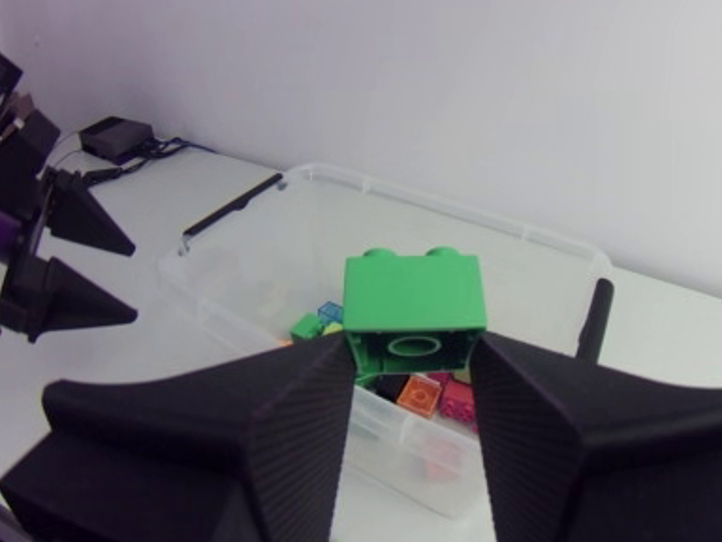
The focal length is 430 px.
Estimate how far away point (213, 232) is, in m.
0.298
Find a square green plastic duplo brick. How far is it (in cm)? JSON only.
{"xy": [412, 294], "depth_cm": 9.1}
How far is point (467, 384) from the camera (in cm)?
35.6
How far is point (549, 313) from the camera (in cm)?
32.5
